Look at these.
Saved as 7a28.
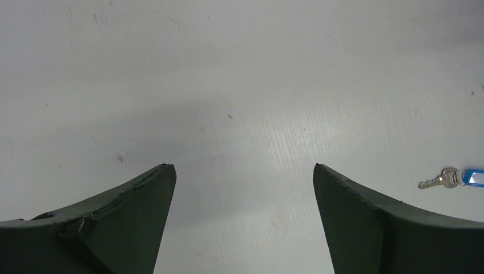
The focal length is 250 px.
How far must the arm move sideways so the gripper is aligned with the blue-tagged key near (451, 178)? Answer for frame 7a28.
Close to 24.8 cm right.

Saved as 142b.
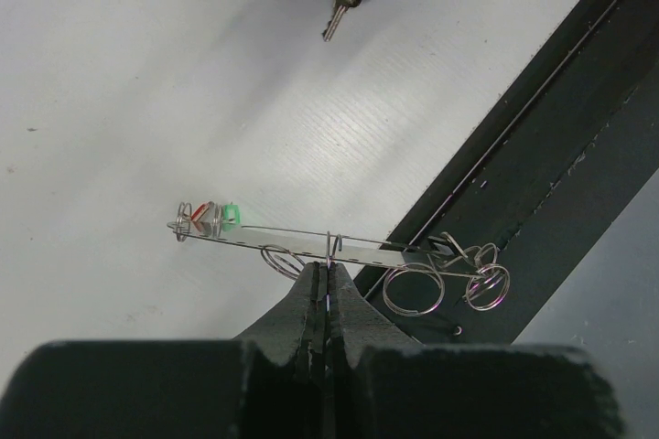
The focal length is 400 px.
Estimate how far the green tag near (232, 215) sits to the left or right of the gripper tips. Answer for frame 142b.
Maybe 8.1 cm left.

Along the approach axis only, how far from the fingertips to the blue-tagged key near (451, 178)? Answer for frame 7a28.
Close to 7.0 cm.

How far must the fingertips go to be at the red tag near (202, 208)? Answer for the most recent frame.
It measures 20.0 cm.

